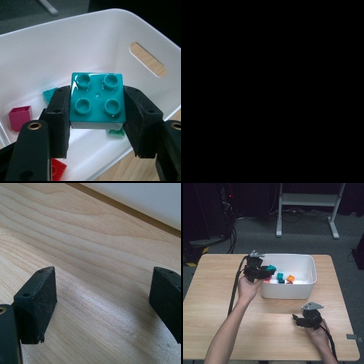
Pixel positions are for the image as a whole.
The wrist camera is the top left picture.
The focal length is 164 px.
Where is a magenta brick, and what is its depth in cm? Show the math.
Location: (19, 117)
Opposite edges: (9, 121), (30, 117)
Span in pixels = sqrt((30 - 9)^2 + (121 - 117)^2) = 21 px
Real span: about 3.3 cm
Distance = focal length * real span / span in pixels = 164 * 3.3 / 21 = 25.8 cm
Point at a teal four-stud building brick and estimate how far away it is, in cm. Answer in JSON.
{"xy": [97, 99], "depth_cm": 9.6}
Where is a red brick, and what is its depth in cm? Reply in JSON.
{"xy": [57, 169], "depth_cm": 23.3}
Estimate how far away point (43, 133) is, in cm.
6.3
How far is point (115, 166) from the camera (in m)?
0.272
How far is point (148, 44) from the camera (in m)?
0.274
